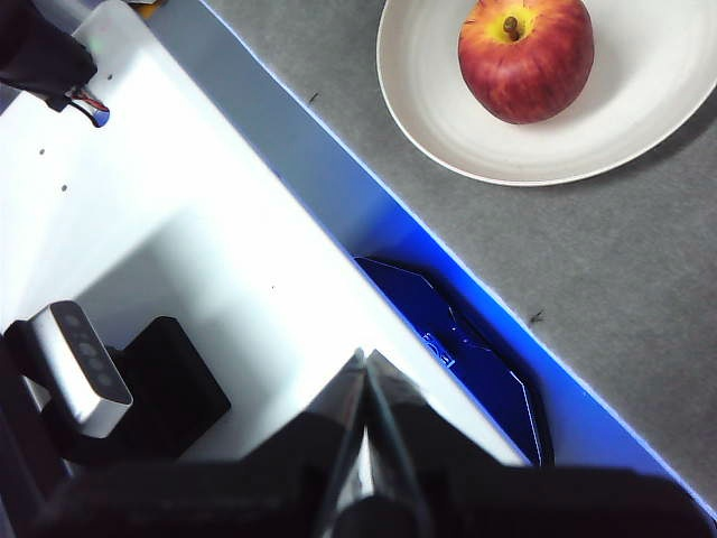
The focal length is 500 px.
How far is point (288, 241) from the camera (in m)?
0.35
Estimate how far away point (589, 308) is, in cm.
28.2
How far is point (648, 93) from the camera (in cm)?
28.5
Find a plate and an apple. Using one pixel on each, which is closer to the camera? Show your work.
Plate: at (653, 75), depth: about 28.6 cm
Apple: at (527, 50), depth: about 25.1 cm
Depths: 25.1 < 28.6
Answer: apple
